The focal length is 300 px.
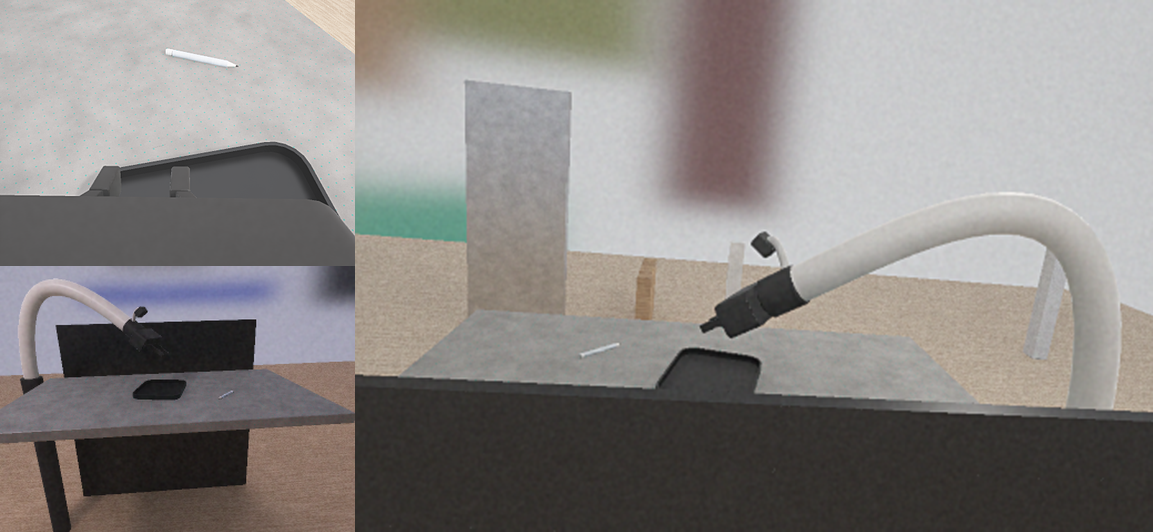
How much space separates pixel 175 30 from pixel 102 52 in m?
0.115

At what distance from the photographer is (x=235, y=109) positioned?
0.358m

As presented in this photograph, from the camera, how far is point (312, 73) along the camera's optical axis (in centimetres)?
39.7

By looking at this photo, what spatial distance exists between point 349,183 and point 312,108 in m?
0.101

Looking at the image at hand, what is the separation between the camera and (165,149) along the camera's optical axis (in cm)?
32.1

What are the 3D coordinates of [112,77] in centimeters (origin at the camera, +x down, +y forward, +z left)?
(-7.2, 38.6, 8.5)

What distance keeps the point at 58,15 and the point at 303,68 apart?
1.234ft

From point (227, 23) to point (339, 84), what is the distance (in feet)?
0.618

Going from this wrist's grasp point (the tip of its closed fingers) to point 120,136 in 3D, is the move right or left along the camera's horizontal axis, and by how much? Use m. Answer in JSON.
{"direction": "left", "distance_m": 0.047}

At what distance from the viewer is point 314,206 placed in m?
0.083

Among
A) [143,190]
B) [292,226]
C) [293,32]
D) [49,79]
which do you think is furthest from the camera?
[293,32]

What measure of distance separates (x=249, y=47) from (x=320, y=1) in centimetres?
202.1

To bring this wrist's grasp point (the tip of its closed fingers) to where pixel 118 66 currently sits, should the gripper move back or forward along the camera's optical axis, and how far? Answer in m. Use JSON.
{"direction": "forward", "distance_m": 0.239}

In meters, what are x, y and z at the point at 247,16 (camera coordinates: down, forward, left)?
(-0.186, 0.475, -0.112)

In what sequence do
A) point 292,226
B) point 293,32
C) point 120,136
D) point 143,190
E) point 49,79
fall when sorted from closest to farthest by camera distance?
point 292,226 → point 143,190 → point 120,136 → point 49,79 → point 293,32

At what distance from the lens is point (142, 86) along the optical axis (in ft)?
1.239

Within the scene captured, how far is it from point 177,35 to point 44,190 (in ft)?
0.930

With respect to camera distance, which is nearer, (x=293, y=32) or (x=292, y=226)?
(x=292, y=226)

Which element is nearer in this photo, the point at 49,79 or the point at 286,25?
the point at 49,79

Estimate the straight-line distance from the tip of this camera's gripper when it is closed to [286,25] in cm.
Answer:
40.1

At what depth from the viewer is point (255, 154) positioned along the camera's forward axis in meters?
0.316

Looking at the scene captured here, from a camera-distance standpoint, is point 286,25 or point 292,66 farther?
point 286,25

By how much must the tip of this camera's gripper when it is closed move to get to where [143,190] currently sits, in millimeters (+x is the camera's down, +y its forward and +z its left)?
(31, 129, 16)

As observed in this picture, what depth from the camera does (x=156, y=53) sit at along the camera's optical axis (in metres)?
0.416

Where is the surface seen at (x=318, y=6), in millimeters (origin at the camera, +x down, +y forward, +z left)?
(-858, 2020, -957)

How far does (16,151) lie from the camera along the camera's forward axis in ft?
1.037

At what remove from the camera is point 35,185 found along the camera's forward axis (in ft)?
0.962
